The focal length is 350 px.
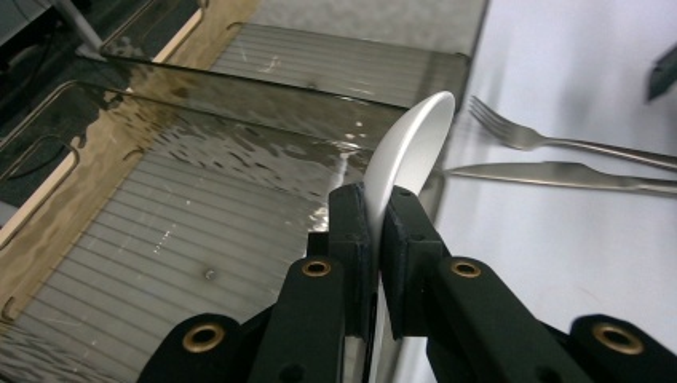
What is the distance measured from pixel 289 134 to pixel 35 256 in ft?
0.670

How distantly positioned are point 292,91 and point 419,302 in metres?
0.166

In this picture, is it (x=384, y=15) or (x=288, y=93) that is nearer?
(x=288, y=93)

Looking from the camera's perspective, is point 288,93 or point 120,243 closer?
point 288,93

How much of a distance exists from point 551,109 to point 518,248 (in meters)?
0.126

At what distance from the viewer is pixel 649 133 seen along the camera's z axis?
252mm

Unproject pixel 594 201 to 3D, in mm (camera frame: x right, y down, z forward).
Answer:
(174, 8, 231)

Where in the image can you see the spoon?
(411, 147)

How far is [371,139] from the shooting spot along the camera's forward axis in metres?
0.210

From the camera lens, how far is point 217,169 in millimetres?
276

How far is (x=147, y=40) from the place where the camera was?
12.03 inches

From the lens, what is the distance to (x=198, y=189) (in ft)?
0.892

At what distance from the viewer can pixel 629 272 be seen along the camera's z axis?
206 millimetres

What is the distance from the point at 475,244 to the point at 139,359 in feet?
0.735

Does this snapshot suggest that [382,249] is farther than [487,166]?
No

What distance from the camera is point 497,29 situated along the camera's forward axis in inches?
12.81

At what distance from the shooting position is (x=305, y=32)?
0.359 meters

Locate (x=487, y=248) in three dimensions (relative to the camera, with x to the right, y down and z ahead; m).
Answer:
(0.098, 0.037, 0.223)
